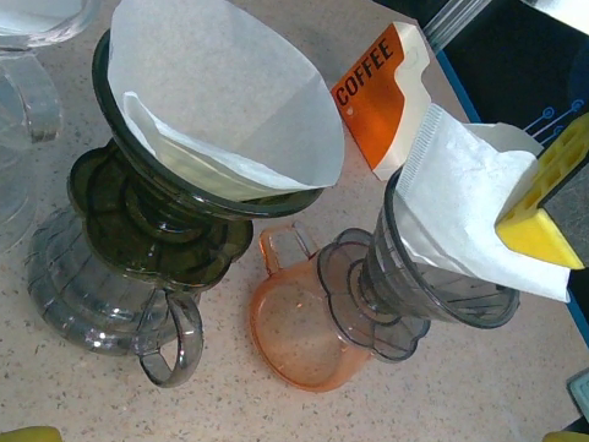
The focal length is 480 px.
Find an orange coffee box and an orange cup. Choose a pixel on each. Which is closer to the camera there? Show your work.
Orange coffee box: at (378, 91), depth ~ 52.5 cm
Orange cup: at (299, 332), depth ~ 38.6 cm
Comparison: 38.6 < 52.5
Closer: orange cup
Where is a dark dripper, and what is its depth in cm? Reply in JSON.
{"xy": [147, 233], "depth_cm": 23.8}
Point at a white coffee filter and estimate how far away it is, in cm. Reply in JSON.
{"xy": [458, 202], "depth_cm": 22.5}
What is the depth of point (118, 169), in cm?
24.4
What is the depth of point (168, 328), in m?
0.295
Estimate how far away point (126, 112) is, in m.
0.153
